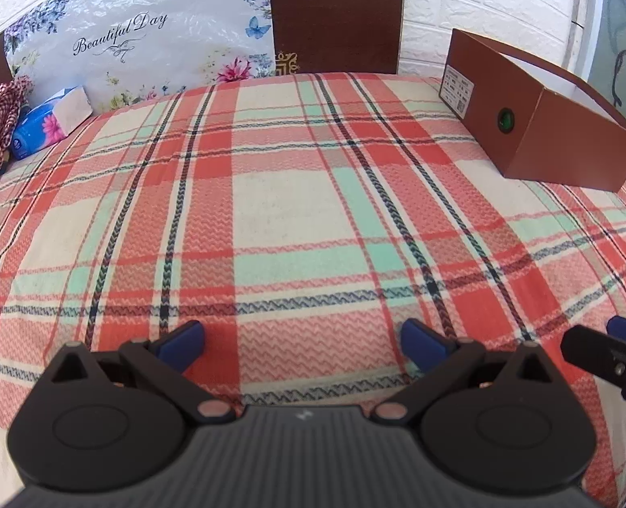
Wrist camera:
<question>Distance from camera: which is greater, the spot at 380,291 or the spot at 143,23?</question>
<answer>spot at 143,23</answer>
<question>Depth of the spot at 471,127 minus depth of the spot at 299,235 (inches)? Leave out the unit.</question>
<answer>4.0</answer>
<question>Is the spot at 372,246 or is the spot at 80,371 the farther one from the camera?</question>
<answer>spot at 372,246</answer>
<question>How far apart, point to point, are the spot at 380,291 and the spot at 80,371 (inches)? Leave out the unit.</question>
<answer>5.9</answer>
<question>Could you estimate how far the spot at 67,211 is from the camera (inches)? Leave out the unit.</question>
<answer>8.2</answer>
